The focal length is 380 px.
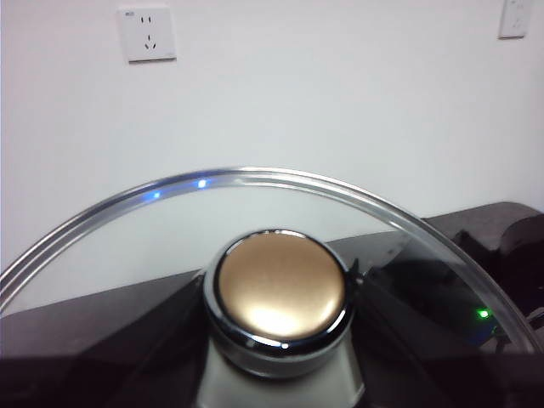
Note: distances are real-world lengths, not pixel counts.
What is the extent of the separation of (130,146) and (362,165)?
1.718 ft

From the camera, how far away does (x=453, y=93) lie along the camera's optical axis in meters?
0.928

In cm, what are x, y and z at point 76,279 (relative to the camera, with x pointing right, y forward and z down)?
(-35.6, 68.5, 13.2)

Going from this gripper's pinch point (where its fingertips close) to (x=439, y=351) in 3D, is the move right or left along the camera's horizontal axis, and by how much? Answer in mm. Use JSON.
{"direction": "right", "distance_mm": 33}

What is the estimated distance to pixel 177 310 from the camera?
100 mm

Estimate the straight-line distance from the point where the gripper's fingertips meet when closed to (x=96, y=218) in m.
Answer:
0.106

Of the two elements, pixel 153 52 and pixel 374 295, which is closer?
pixel 374 295

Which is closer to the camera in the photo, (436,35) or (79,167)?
(79,167)

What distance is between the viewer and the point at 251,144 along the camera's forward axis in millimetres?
800

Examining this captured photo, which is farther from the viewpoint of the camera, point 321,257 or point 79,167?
point 79,167

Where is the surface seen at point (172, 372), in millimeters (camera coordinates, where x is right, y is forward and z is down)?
(-25, 91, 39)

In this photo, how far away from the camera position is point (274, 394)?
107 millimetres

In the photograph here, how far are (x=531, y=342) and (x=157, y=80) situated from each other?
66.6 cm

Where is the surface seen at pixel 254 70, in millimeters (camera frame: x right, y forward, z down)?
(-45, 734, -254)

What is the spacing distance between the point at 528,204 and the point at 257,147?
2.959ft

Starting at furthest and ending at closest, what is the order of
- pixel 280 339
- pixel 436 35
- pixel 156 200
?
pixel 436 35
pixel 156 200
pixel 280 339

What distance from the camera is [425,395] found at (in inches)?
2.88

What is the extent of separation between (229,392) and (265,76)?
0.706 metres

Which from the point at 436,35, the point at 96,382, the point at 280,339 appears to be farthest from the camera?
the point at 436,35

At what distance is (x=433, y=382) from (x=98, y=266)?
765 mm

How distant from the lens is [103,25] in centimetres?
61.4

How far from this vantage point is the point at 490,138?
3.396 ft

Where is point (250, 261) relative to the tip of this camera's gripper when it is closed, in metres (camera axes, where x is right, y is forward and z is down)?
(-0.008, -0.026, -0.011)

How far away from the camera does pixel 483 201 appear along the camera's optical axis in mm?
1130

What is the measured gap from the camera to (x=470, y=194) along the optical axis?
1.104 metres

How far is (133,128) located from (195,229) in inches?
8.94

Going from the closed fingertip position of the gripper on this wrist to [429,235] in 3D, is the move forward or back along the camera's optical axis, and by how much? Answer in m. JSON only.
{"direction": "forward", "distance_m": 0.058}
